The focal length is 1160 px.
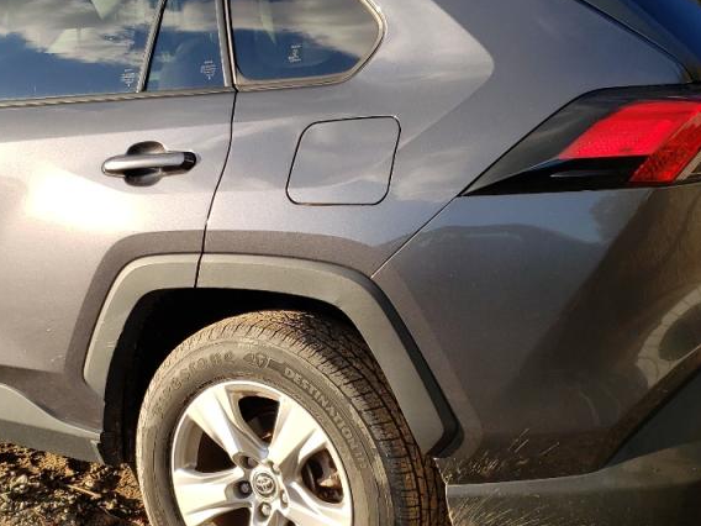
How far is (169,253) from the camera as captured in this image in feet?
8.97

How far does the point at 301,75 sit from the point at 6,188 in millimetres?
876

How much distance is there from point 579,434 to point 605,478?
0.11 meters

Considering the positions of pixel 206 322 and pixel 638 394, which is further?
pixel 206 322

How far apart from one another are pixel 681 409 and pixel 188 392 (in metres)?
1.12

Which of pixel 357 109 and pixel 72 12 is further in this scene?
pixel 72 12

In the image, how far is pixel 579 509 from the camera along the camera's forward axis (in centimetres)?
250

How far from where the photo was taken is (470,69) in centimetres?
248

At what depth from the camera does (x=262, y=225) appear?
8.54 feet

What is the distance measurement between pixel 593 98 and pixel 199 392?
1.14 metres

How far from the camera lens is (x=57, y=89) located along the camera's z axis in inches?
121

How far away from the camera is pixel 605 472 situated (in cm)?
246

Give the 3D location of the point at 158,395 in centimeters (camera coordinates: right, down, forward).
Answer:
(-48, 33, 284)

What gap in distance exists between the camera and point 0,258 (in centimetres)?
302

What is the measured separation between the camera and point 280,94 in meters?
2.69

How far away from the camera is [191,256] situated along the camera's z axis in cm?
271

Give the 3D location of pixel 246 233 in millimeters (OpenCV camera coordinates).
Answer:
(-239, -66, 2626)

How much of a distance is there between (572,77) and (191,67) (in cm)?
97

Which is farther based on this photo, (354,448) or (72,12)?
(72,12)

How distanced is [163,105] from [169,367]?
0.65 m

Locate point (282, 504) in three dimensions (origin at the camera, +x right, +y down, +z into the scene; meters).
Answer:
(-0.17, 0.57, 2.75)
